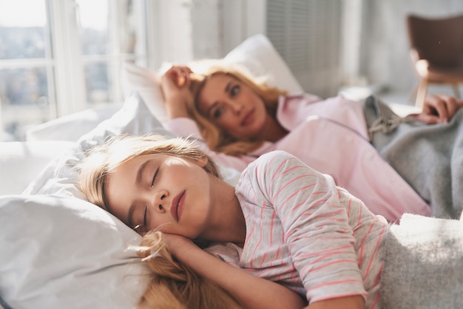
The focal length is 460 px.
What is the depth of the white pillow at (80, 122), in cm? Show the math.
Opposite edges: (25, 136), (121, 106)
Real span ≈ 30.8 cm
Apparent span = sqrt((121 - 25)^2 + (136 - 106)^2) = 101 px
Depth = focal length * real span / apparent span = 460 * 30.8 / 101 = 140.3 cm
